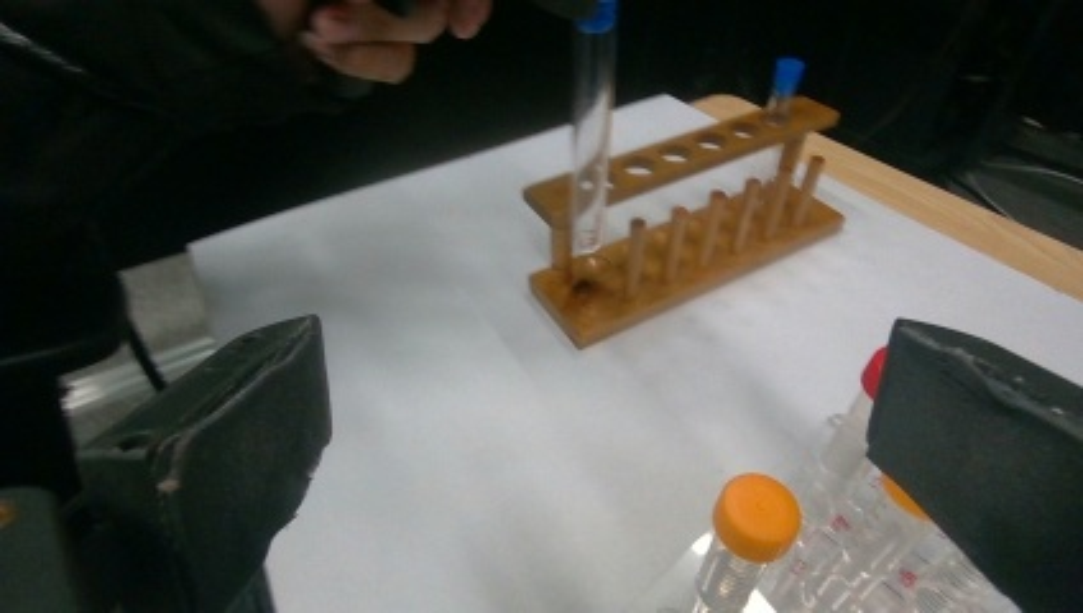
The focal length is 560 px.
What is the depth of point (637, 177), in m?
0.338
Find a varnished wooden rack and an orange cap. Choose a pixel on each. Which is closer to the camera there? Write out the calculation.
Varnished wooden rack: at (598, 289), depth: about 37.1 cm
Orange cap: at (757, 512), depth: about 14.5 cm
Compare the depths: 14.5 < 37.1
Closer to the camera: orange cap
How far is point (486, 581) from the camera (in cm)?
25.0
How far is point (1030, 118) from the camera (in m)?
1.754
